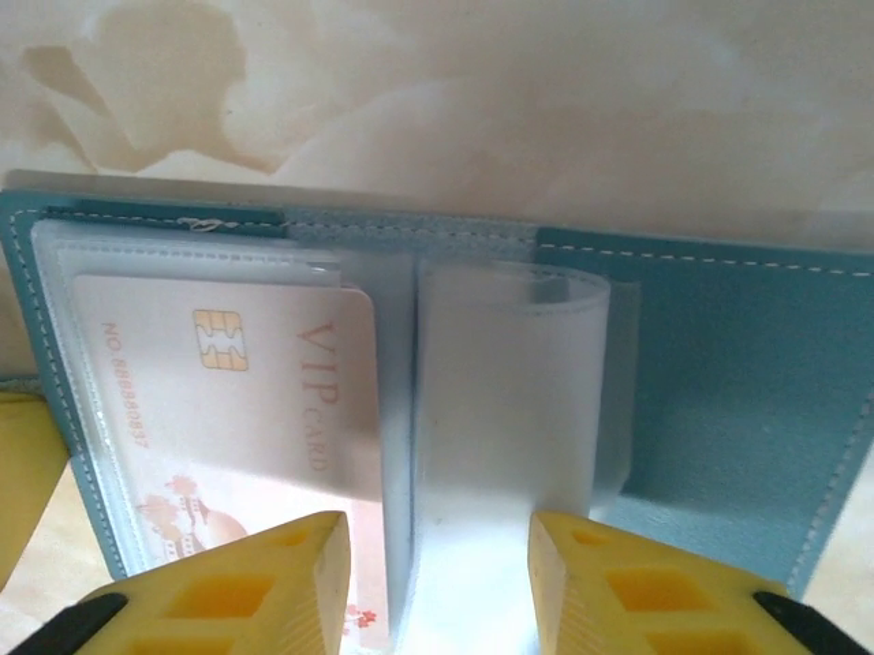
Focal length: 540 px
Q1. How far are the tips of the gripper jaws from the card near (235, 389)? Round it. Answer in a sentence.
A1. The straight-line distance between the gripper tips and the card is 5 cm.

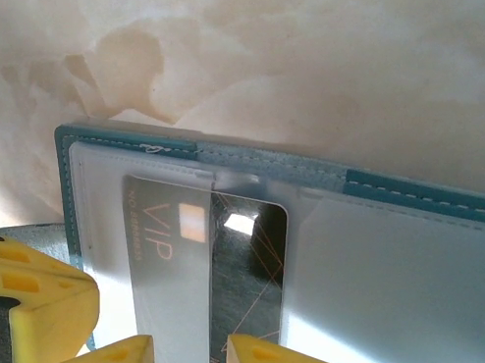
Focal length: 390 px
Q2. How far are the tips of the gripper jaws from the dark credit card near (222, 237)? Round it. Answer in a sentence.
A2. The straight-line distance between the gripper tips and the dark credit card near (222, 237) is 3 cm.

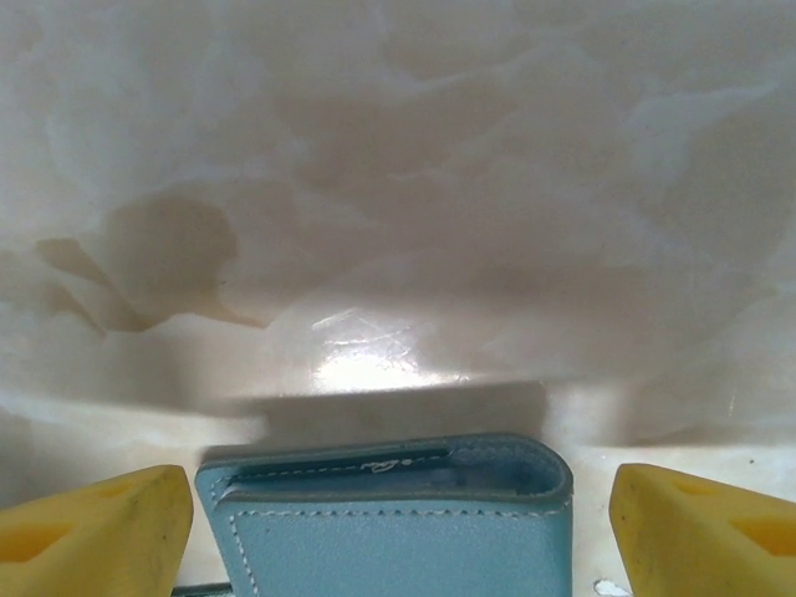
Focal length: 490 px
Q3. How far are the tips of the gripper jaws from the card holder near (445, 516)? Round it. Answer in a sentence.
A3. The straight-line distance between the gripper tips and the card holder near (445, 516) is 1 cm.

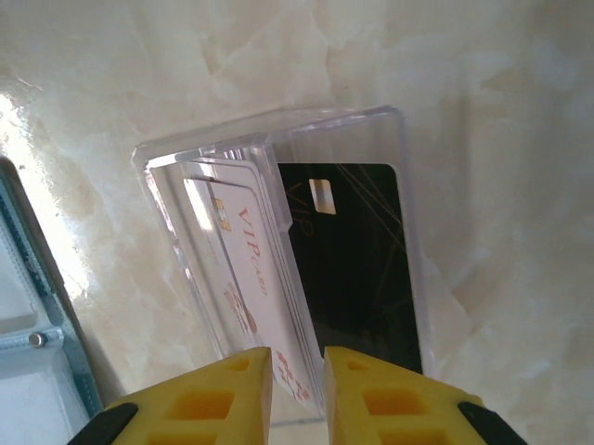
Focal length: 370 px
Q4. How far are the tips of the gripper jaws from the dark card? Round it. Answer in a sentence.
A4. The straight-line distance between the gripper tips and the dark card is 4 cm.

